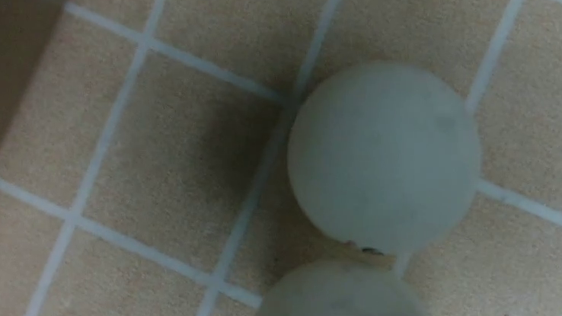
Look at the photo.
Input: Find the depth of the point at [515, 11]. Answer in a sentence.
Output: The point at [515, 11] lies at roughly 16.0 centimeters from the camera.
Input: Give me the depth of the point at [335, 198]. Answer in a sentence.
Output: The camera's distance to the point at [335, 198] comes out to 13.1 centimeters.
Input: What depth would a depth sensor at the camera report for the point at [486, 247]? Answer in a sentence.
Output: The point at [486, 247] sits 15.4 centimeters from the camera.
Input: Could you estimate how far the point at [358, 86] is from the camera? Answer in a sentence.
Output: Looking through the camera, the point at [358, 86] is about 13.4 centimeters away.
Input: Guess how far the point at [228, 15] is from the lens. Answer in a sentence.
Output: The range from the camera to the point at [228, 15] is 16.9 centimeters.
Input: Looking at this photo, what's the depth of the point at [84, 95]? Answer in a sentence.
Output: The camera's distance to the point at [84, 95] comes out to 17.2 centimeters.
Input: Guess how far the point at [199, 158] is from the lens. Answer in a sentence.
Output: The z-distance from the camera to the point at [199, 158] is 16.6 centimeters.
